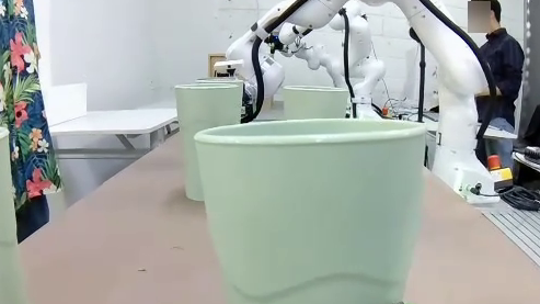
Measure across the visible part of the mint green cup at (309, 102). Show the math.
Real size ≈ 8.2 cm
Edges: (284, 102), (347, 102)
Apparent size = 347 - 284 = 63 px
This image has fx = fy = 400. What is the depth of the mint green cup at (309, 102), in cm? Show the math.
Depth = focal length * real size / apparent size = 400 * 8.2 / 63 = 52.1 cm
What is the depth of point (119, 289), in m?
0.342
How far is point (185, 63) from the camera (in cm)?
364.6
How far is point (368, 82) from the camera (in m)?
2.003
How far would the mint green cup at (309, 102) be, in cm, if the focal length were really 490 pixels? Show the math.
Depth = focal length * real size / apparent size = 490 * 8.2 / 63 = 63.8 cm
